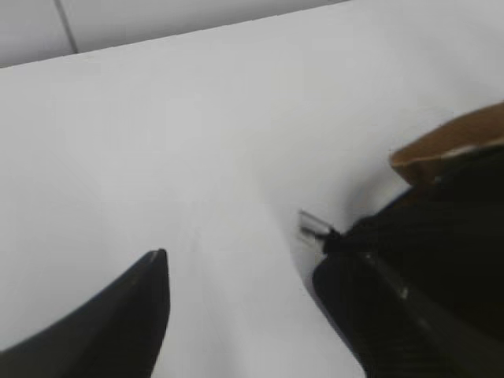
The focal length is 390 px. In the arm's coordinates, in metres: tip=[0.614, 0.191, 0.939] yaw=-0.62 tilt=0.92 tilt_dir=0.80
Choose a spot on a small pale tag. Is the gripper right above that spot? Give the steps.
Small pale tag: pixel (313, 225)
Where the gripper would land: (206, 354)
Offset right in the image ≈ 0.083 m
Offset up in the image ≈ 0.104 m
Image right, in the arm's axes = (cos(yaw), sin(yaw)) = (cos(-0.62), sin(-0.62)) = (0.814, -0.581)
Image up, in the arm's axes = (-sin(yaw), cos(yaw)) = (0.581, 0.814)
Move = offset right * image right + offset up * image up = 0.083 * (0.814, -0.581) + 0.104 * (0.581, 0.814) = (0.128, 0.036) m
New position = tip + move = (0.614, 0.191) + (0.128, 0.036) = (0.742, 0.227) m
Distance to move = sqrt(0.128^2 + 0.036^2) = 0.133 m
Lined up (within 0.02 m)? 0.133 >= 0.02, so no
